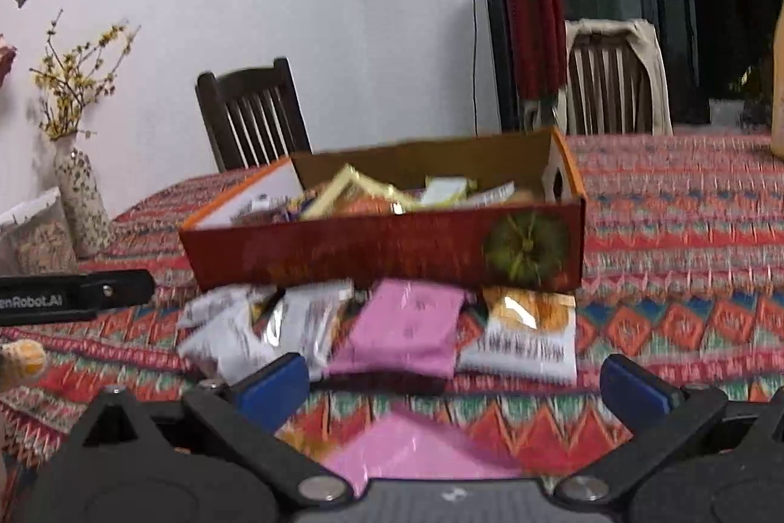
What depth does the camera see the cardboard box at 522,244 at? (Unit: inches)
11.6 inches.

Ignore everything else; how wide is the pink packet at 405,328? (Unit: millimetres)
63 millimetres.

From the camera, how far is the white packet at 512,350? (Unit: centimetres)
24.2 centimetres.

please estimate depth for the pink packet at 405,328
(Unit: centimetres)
26.3 centimetres.

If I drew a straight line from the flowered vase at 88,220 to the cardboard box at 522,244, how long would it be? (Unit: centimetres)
64.2 centimetres.

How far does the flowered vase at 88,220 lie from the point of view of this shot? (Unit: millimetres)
509 millimetres.

